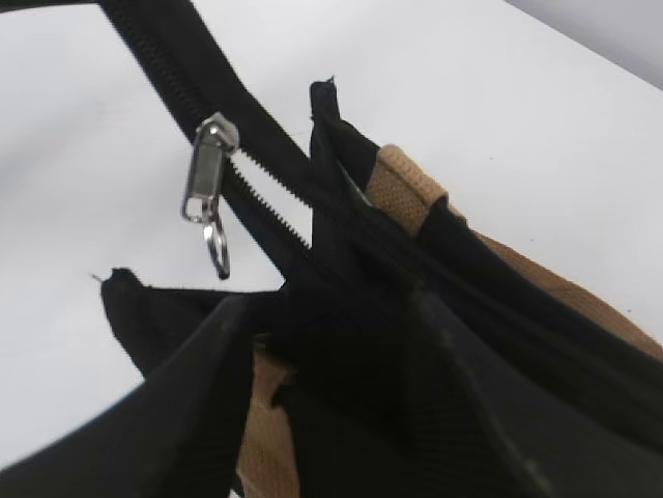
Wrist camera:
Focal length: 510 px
How far is the point at column 444, row 469 from where the picture was taken? (Unit: centimeters) Answer in a sentence.
The distance from the camera to the point at column 444, row 469 comes out to 8.8 centimeters.
Depth estimate for the point at column 499, row 210, please. (Unit: centimeters) Answer in a sentence.
The estimated depth of the point at column 499, row 210 from the camera is 34.7 centimeters.
How far do you reckon the point at column 61, row 218 is from the point at column 151, row 64? (Unit: centimeters) Answer in a sentence.
Measured in 3D, the distance from the point at column 61, row 218 to the point at column 151, row 64 is 28.6 centimeters.
Please identify which of the point at column 151, row 64 and the point at column 61, row 218 is nearest the camera. Answer in a sentence.
Between the point at column 151, row 64 and the point at column 61, row 218, the one more in the foreground is the point at column 151, row 64.
Can you tell how far the point at column 564, row 187 is from the camera? (Unit: centimeters) Answer in a sentence.
The distance from the camera to the point at column 564, row 187 comes out to 35.2 centimeters.
Guess how far the point at column 564, row 68 is from the lens. (Unit: centimeters) Answer in a sentence.
The point at column 564, row 68 has a depth from the camera of 39.6 centimeters.
